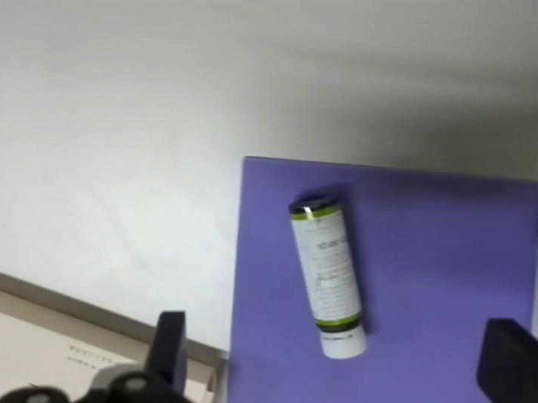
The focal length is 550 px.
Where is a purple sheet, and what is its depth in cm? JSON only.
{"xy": [442, 226], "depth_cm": 27.1}
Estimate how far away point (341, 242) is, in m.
0.265
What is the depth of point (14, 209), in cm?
30.9
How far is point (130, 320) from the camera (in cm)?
31.6
